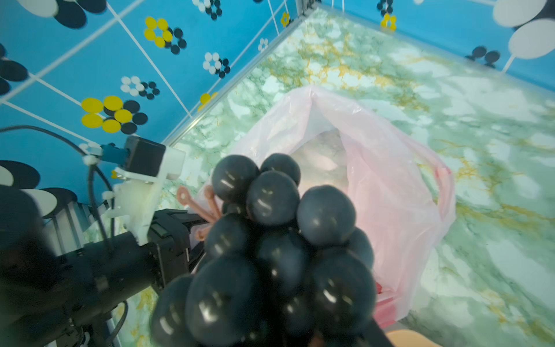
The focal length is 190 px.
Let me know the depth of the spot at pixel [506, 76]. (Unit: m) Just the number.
0.345
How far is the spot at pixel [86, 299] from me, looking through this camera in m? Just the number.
0.144
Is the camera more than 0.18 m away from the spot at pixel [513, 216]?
yes
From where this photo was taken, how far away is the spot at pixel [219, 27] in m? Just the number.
0.435
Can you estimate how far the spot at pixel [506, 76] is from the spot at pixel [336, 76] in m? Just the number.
0.297
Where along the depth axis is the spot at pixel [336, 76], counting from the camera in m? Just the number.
0.408
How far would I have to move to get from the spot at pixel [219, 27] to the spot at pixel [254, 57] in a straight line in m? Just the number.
0.107
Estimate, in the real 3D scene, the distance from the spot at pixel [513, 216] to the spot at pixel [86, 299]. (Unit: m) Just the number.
0.470
